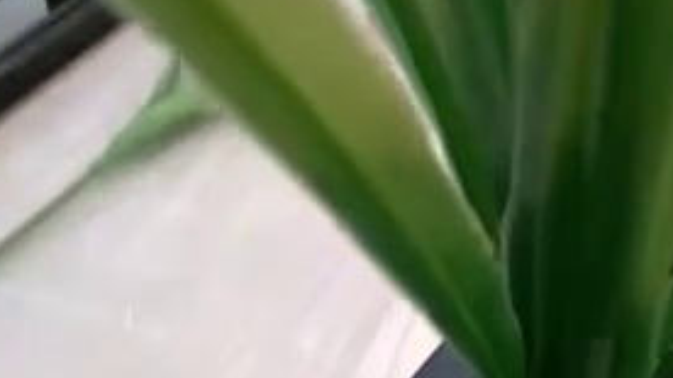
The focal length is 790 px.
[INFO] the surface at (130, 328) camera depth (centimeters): 31.7
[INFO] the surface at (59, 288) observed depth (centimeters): 33.4
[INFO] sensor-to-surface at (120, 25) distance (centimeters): 49.4
